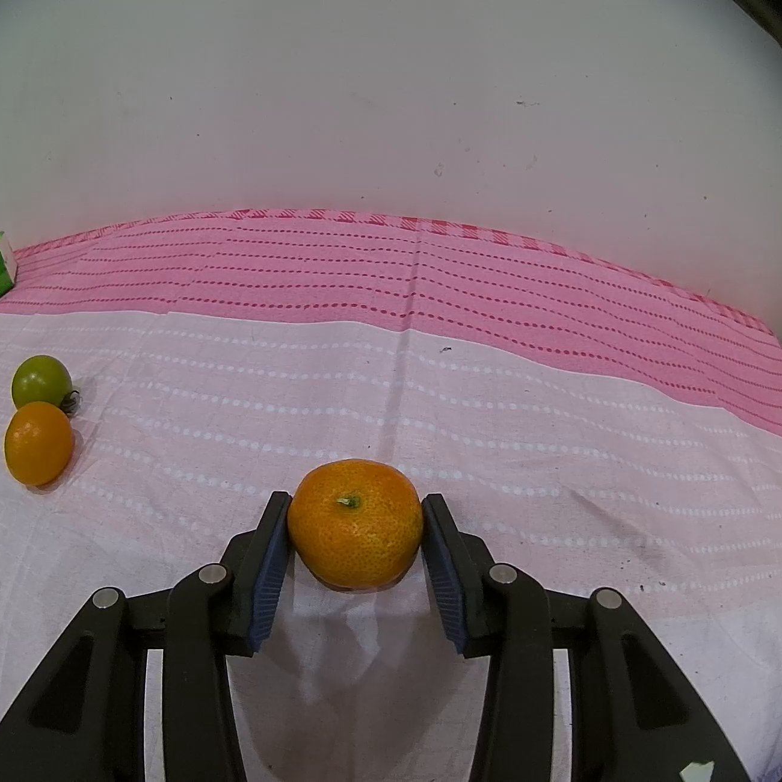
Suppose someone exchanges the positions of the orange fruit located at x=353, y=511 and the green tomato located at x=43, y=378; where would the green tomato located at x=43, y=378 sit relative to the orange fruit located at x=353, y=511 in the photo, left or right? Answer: right
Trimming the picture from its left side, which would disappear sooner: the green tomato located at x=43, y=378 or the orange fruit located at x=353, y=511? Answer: the green tomato
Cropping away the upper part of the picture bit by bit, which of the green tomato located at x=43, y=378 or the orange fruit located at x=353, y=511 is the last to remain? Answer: the orange fruit
